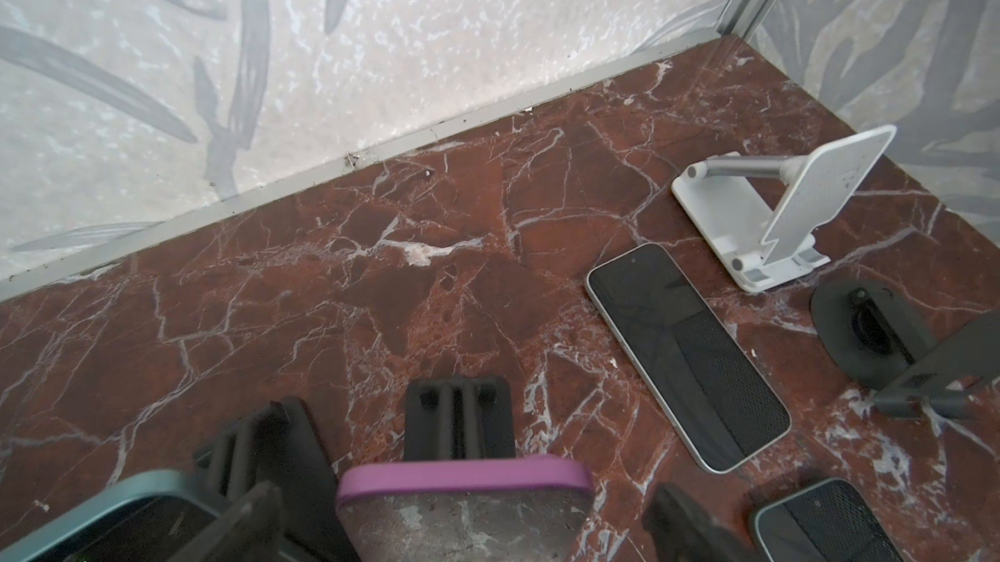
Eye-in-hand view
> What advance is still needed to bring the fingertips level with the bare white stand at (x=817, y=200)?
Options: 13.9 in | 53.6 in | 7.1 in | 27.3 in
7.1 in
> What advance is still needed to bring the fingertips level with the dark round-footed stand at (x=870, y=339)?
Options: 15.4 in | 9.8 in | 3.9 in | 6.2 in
6.2 in
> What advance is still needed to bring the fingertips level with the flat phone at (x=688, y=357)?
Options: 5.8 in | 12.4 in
5.8 in
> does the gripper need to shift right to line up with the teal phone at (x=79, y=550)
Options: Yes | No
No
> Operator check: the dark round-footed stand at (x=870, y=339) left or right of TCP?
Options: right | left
right
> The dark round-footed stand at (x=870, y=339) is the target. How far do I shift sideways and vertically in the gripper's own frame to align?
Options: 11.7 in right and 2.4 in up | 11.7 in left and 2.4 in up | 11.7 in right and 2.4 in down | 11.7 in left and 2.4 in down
11.7 in right and 2.4 in down
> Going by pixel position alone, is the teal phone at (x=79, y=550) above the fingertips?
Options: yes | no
no
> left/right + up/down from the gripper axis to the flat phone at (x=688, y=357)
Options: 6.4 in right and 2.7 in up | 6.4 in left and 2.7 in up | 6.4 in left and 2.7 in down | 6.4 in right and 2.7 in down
6.4 in right and 2.7 in down
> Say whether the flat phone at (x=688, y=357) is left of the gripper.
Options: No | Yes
No
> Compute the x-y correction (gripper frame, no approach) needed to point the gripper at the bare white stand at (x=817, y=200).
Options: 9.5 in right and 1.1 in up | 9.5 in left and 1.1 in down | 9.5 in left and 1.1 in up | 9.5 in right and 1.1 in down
9.5 in right and 1.1 in up
